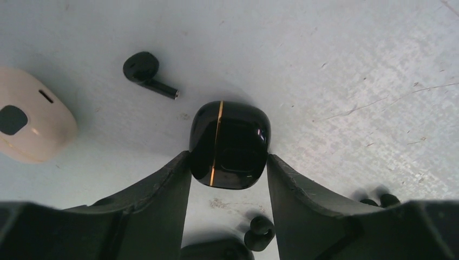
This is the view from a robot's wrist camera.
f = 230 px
The real-world width of the glossy black charging case is close to 0.043 m.
The z-distance from the camera to the small black curled earbud near (x=141, y=66) is 0.120 m.
The actual distance between the small black curled earbud near (x=141, y=66) and the glossy black charging case near (x=230, y=136) is close to 0.059 m.
